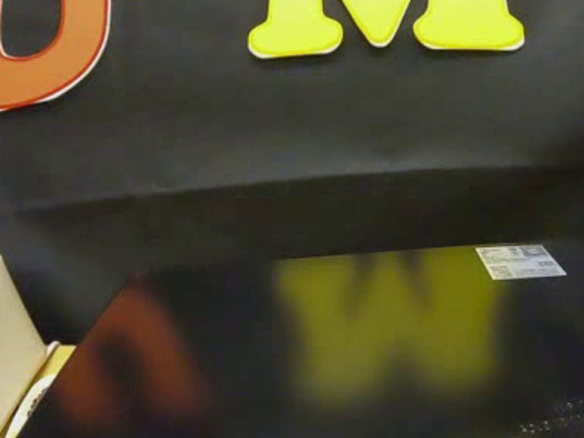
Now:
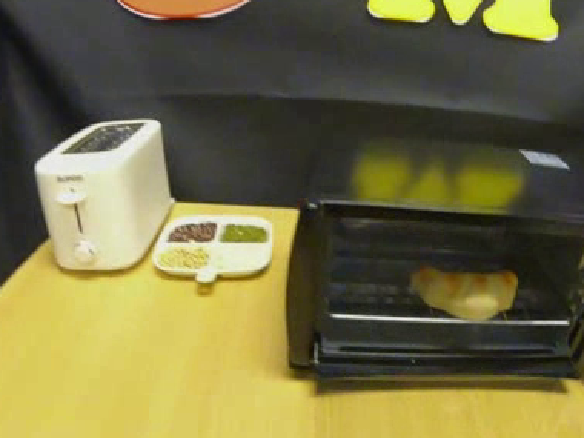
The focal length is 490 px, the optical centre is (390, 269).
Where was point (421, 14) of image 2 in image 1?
[326, 42]
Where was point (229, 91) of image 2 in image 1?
[94, 191]
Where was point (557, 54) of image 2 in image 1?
[527, 66]
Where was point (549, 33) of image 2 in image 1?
[512, 37]
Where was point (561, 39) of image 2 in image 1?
[530, 43]
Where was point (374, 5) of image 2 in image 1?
[257, 42]
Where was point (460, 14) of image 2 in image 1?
[380, 32]
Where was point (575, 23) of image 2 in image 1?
[546, 19]
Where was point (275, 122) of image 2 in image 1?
[158, 224]
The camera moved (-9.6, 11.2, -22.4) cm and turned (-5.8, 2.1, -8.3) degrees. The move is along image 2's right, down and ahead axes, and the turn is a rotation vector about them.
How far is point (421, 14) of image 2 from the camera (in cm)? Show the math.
Match in image 1: (326, 42)
Lens distortion: too large to triangulate
Depth by eye ≈ 69.7 cm
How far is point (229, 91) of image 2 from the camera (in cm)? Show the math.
Match in image 1: (94, 191)
Lens distortion: too large to triangulate
Depth by eye ≈ 69.9 cm
